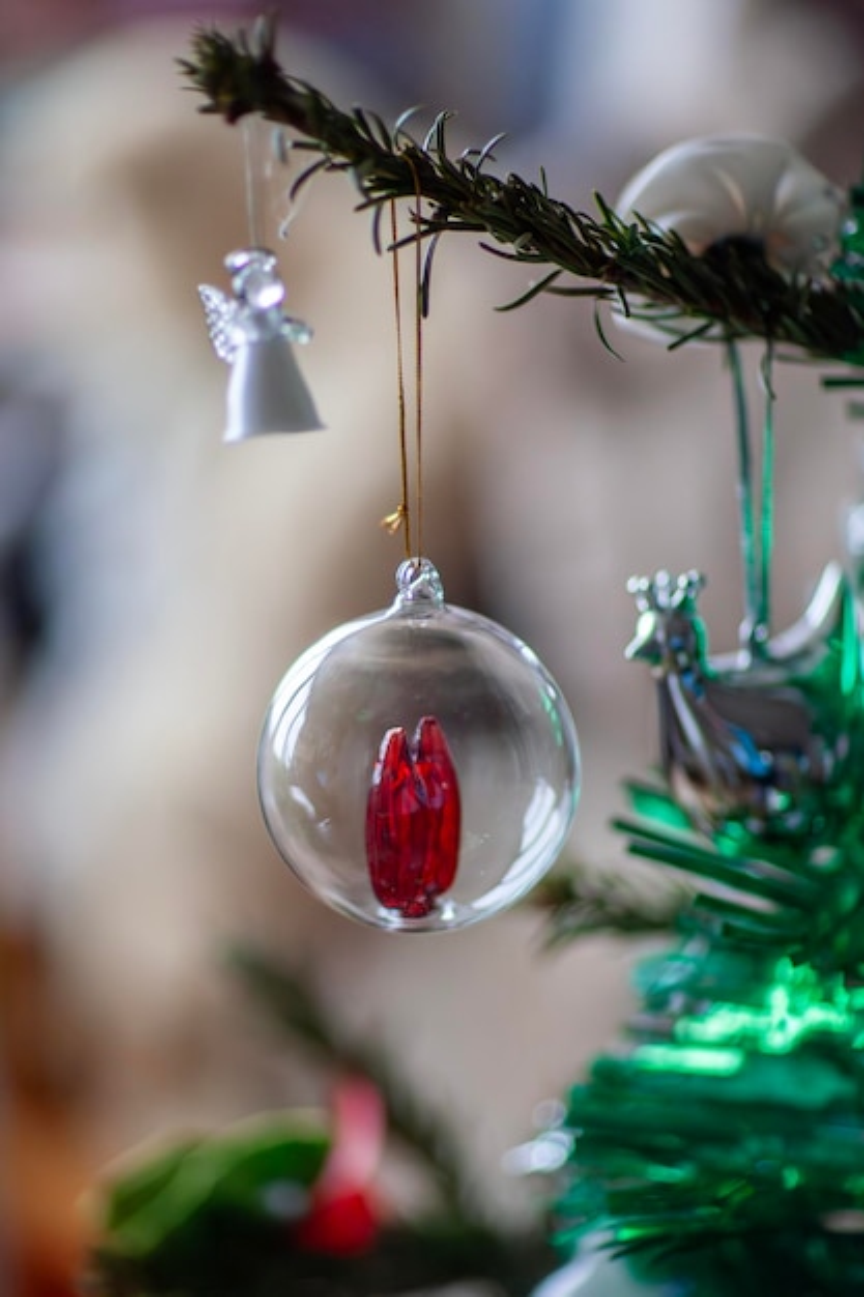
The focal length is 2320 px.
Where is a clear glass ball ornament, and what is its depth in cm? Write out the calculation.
Position in the image: (417, 763)
Edge pixels: (417, 560), (421, 929)
Apparent size = √((421 - 417)² + (929 - 560)²) = 369 px
Actual size ≈ 7.3 cm
Distance from the camera = focal length × actual size / apparent size = 2320 × 7.3 / 369 = 45.9 cm
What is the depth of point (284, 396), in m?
0.48
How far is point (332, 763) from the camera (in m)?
0.45
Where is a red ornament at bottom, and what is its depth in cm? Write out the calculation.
Position in the image: (413, 819)
Edge pixels: (409, 916), (421, 717)
Apparent size = √((421 - 409)² + (916 - 717)²) = 199 px
Actual size ≈ 3.9 cm
Distance from the camera = focal length × actual size / apparent size = 2320 × 3.9 / 199 = 45.5 cm
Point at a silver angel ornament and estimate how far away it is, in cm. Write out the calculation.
Position in the image: (260, 351)
Edge pixels: (239, 251), (274, 431)
Apparent size = √((274 - 239)² + (431 - 251)²) = 183 px
Actual size ≈ 3.9 cm
Distance from the camera = focal length × actual size / apparent size = 2320 × 3.9 / 183 = 49.4 cm
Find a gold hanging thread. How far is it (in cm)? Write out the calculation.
Position in the image: (402, 407)
Edge pixels: (407, 556), (419, 195)
Apparent size = √((419 - 407)² + (556 - 195)²) = 361 px
Actual size ≈ 7.3 cm
Distance from the camera = focal length × actual size / apparent size = 2320 × 7.3 / 361 = 46.9 cm
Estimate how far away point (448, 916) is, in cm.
45.9
